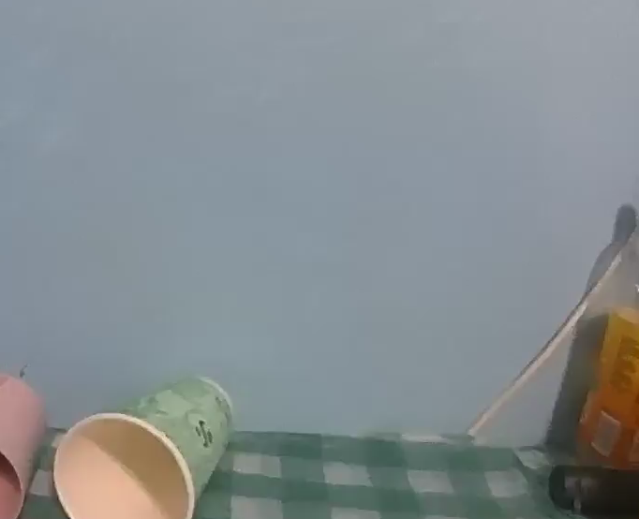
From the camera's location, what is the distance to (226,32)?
1.228ft

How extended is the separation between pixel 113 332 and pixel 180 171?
0.126 m

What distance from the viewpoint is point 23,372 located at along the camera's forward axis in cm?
38.5

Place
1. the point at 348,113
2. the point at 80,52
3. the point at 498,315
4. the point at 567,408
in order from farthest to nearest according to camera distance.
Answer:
the point at 567,408 > the point at 498,315 > the point at 348,113 > the point at 80,52

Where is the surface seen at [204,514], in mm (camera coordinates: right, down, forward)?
(-68, 159, 332)

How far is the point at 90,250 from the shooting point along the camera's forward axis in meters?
0.381

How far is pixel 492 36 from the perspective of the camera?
418 millimetres

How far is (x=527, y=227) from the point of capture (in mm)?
457

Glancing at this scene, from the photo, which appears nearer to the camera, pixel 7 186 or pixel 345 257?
pixel 7 186

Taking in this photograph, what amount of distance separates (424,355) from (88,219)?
27.6 cm

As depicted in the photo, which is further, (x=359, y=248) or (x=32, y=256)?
(x=359, y=248)

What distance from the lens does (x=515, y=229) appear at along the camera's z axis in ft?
1.494

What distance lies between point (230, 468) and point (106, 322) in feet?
0.457

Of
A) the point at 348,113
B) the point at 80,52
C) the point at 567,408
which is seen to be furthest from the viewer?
the point at 567,408

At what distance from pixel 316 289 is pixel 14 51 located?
10.72 inches

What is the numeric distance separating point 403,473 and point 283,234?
200mm

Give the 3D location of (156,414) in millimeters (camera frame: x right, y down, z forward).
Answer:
(-87, 84, 297)

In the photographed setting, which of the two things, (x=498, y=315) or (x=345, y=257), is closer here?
(x=345, y=257)

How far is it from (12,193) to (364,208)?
0.811 feet

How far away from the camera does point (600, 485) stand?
400 mm

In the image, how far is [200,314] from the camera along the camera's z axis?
1.343 feet

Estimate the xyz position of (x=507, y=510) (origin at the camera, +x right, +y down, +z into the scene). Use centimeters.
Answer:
(15.1, 17.3, 39.2)

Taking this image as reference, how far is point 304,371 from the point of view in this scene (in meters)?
0.437
